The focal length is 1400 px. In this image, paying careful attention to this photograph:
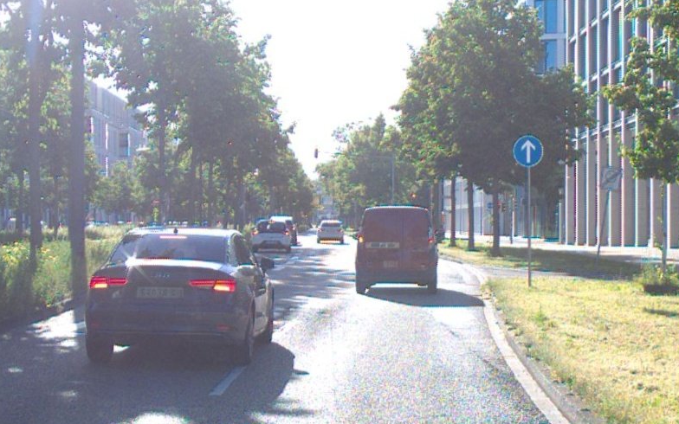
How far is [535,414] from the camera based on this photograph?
11.5 m

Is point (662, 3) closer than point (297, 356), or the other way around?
point (297, 356)

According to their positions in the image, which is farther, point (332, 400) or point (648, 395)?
point (332, 400)

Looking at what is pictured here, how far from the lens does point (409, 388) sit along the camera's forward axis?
12.9m

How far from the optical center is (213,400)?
1192 cm

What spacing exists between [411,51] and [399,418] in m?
56.6

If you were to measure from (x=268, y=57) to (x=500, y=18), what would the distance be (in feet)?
31.0

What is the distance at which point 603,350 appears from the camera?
14.8 meters

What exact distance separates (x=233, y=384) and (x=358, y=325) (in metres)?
6.94

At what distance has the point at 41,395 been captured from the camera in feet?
39.1

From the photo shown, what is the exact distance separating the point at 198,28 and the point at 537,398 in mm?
36547

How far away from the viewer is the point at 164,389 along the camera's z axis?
41.0ft

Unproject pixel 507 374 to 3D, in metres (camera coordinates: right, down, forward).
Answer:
(1.72, 1.59, 14.36)

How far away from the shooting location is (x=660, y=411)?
979 centimetres

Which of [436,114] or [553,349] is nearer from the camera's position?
[553,349]

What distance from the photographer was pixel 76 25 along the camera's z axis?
27416 mm

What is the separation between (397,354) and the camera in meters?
15.9

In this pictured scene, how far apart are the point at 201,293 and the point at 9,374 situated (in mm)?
1958

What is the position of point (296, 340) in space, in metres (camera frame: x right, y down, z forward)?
(-0.53, 1.54, 17.49)

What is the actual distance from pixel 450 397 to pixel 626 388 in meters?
1.72

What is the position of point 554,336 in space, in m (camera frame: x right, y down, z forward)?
(2.49, 1.37, 16.11)

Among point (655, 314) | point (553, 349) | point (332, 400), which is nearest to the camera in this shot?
point (332, 400)

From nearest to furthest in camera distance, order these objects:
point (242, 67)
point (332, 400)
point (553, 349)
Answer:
point (332, 400), point (553, 349), point (242, 67)
